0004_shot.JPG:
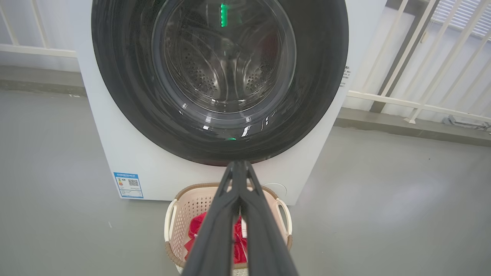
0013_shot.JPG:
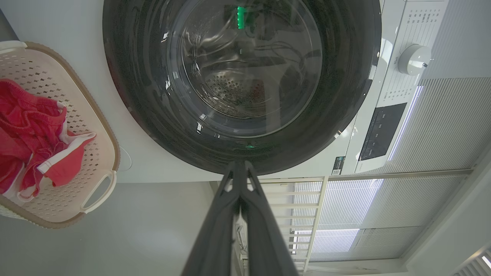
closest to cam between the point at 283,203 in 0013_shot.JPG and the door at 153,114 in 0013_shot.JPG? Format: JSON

{"value": "door at 153,114 in 0013_shot.JPG"}

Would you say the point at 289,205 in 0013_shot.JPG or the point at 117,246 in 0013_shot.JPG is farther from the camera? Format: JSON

{"value": "point at 289,205 in 0013_shot.JPG"}

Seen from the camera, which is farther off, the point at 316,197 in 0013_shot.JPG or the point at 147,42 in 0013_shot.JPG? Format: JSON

{"value": "point at 316,197 in 0013_shot.JPG"}

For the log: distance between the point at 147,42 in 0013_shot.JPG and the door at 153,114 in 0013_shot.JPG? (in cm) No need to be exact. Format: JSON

{"value_cm": 14}

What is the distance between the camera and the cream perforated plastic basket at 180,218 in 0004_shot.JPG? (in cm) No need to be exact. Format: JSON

{"value_cm": 48}

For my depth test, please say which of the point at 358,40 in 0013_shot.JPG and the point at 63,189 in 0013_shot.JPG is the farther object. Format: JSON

{"value": "point at 63,189 in 0013_shot.JPG"}

